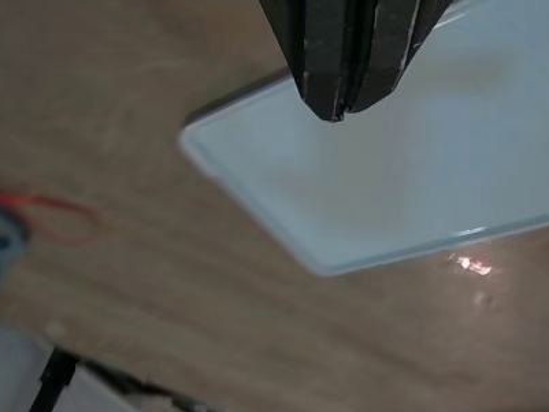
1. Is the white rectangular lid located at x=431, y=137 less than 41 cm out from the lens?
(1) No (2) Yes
(2)
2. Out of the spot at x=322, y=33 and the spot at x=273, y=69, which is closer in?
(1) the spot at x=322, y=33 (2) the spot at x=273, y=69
(1)
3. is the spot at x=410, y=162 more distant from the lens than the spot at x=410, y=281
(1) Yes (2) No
(2)
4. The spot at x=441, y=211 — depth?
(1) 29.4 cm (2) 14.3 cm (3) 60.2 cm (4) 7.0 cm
(1)
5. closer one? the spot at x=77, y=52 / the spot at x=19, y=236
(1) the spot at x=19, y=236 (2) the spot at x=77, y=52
(2)
